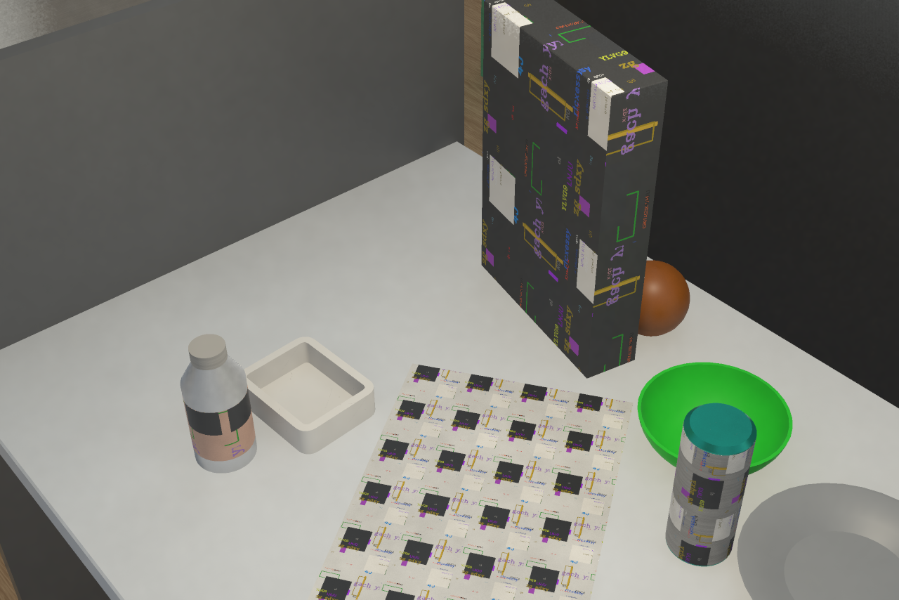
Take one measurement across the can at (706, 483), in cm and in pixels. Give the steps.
True span: about 5.1 cm
Edges: (674, 477), (744, 491)
Span in pixels = sqrt((744 - 674)^2 + (491 - 477)^2) = 71 px
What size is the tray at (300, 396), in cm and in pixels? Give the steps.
True span: about 9.1 cm
Edges: (264, 421), (349, 365)
Span in pixels = sqrt((349 - 264)^2 + (421 - 365)^2) = 102 px
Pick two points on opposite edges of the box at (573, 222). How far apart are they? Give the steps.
True span: about 31.8 cm
Edges: (572, 362), (576, 16)
Span in pixels = sqrt((576 - 572)^2 + (362 - 16)^2) = 346 px
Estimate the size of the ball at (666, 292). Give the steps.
True span: about 6.6 cm
Edges: (661, 334), (670, 265)
Span in pixels = sqrt((670 - 661)^2 + (334 - 265)^2) = 70 px
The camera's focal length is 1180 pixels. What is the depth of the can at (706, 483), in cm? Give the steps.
Distance = focal length * true span / span in pixels = 1180 * 5.1 / 71 = 84.8 cm
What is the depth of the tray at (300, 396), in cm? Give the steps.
Distance = focal length * true span / span in pixels = 1180 * 9.1 / 102 = 105.3 cm
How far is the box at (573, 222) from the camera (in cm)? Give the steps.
Distance = focal length * true span / span in pixels = 1180 * 31.8 / 346 = 108.5 cm
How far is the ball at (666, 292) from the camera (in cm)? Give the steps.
Distance = focal length * true span / span in pixels = 1180 * 6.6 / 70 = 111.3 cm
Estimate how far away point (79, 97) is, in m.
1.063
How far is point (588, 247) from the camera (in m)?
1.018
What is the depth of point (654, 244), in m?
1.507
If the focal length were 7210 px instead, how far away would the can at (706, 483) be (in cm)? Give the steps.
Distance = focal length * true span / span in pixels = 7210 * 5.1 / 71 = 517.9 cm
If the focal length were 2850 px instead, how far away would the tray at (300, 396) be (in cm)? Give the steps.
Distance = focal length * true span / span in pixels = 2850 * 9.1 / 102 = 254.3 cm
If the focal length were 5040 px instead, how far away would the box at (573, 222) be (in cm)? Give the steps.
Distance = focal length * true span / span in pixels = 5040 * 31.8 / 346 = 463.2 cm
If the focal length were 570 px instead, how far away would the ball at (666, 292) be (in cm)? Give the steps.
Distance = focal length * true span / span in pixels = 570 * 6.6 / 70 = 53.7 cm
